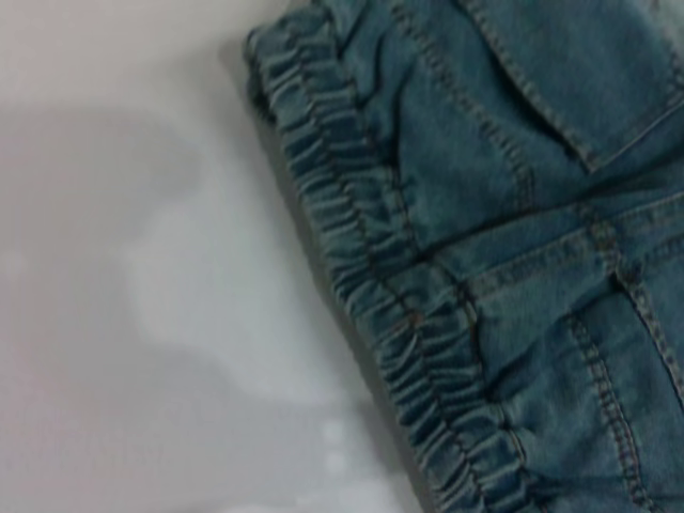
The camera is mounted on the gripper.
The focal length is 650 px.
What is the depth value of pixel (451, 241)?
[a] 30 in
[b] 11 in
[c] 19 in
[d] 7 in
b

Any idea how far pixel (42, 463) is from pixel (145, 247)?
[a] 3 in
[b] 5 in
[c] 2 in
a

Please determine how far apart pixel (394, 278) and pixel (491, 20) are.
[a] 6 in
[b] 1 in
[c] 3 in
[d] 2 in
a

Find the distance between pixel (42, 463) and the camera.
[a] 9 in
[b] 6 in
a

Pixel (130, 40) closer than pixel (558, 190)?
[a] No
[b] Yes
b

